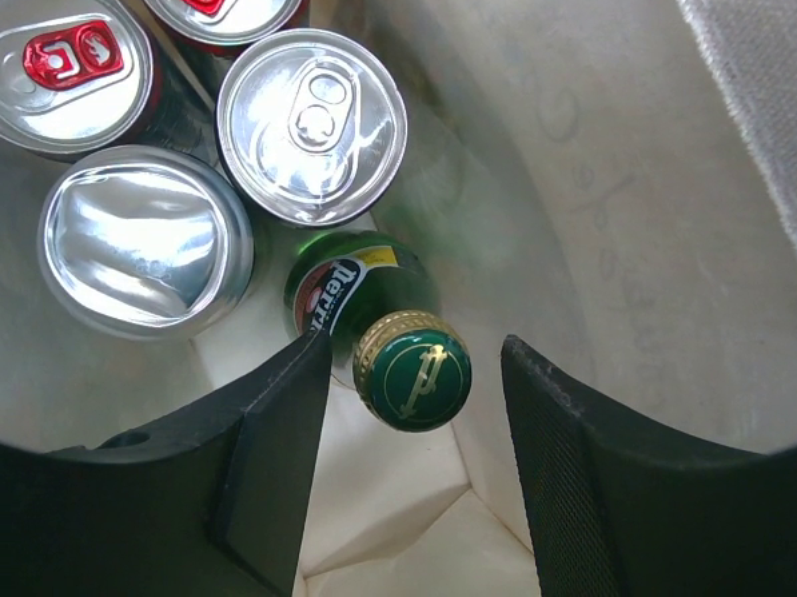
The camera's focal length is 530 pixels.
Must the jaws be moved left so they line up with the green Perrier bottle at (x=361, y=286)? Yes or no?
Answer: Yes
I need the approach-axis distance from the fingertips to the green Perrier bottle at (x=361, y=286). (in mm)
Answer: 28 mm
